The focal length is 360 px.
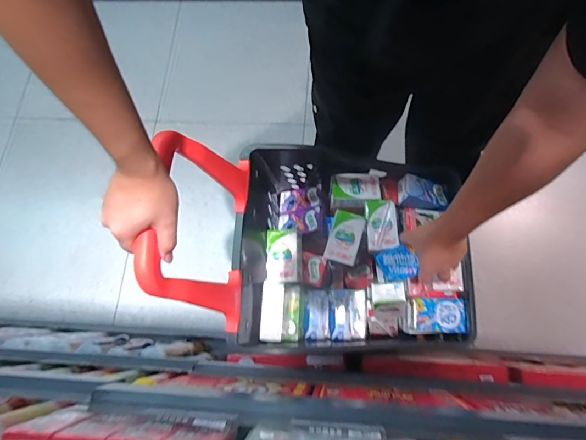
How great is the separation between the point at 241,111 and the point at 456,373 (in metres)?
1.335

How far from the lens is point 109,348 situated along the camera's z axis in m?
0.893

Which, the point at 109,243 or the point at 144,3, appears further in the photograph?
the point at 144,3

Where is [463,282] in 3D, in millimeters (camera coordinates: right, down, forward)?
(354, 131, 722)

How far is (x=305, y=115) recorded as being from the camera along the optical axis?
60.08 inches

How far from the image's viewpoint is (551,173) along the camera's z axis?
34.3 cm

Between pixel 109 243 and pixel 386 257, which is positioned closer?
pixel 386 257

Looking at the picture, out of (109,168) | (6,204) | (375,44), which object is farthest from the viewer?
(109,168)

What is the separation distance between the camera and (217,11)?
5.632 feet

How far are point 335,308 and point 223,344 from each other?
1.691ft

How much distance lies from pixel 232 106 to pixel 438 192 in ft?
3.749

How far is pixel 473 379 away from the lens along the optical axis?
2.344ft

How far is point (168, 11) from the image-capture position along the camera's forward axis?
1709 mm

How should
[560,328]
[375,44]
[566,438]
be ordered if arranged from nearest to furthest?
[566,438] → [375,44] → [560,328]

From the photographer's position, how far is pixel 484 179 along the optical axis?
0.395 m

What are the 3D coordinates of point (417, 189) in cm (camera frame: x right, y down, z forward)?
(27.9, -6.8, 78.2)

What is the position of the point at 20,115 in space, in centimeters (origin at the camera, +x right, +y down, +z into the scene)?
(-119.5, -45.9, 169.9)

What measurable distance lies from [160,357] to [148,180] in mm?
575

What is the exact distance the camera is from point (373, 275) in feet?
2.612

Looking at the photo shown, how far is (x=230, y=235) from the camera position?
1429mm

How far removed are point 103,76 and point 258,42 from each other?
5.004ft

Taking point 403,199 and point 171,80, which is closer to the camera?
point 403,199

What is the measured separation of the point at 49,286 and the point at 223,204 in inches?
27.85
